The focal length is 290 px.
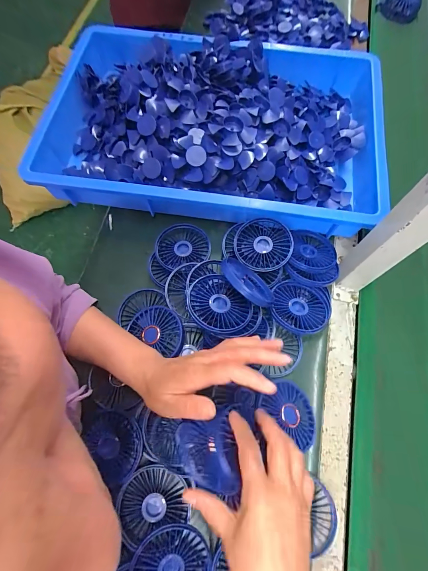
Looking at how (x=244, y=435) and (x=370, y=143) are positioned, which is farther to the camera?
(x=370, y=143)

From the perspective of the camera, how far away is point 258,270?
440mm

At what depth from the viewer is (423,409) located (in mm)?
447

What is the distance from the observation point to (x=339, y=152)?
0.516 m

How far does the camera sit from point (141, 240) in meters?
0.500

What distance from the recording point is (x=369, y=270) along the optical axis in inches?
15.67

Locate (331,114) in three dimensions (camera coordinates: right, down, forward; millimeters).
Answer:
(224, -326, 554)

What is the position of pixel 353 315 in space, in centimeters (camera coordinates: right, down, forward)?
(21.5, 4.6, 44.9)

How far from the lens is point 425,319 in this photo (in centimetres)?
43.5

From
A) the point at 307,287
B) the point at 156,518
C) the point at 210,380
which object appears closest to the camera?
the point at 210,380

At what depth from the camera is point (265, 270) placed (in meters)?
0.437

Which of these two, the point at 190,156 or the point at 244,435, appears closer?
the point at 244,435

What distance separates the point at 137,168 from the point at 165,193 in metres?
0.077

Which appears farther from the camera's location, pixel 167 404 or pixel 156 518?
pixel 156 518

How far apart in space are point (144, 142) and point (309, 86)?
0.363 metres

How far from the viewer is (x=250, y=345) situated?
0.313 meters

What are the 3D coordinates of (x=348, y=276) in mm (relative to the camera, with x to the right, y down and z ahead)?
(198, -14, 428)

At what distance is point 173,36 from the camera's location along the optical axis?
1.828ft

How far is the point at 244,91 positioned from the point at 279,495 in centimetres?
54.8

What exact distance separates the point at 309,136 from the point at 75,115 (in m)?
0.452

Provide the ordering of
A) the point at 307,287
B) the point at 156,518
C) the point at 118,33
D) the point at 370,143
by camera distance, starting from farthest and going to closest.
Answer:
the point at 118,33 > the point at 370,143 > the point at 307,287 > the point at 156,518

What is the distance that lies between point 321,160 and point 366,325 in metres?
0.298

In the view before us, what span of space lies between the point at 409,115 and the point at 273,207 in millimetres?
961
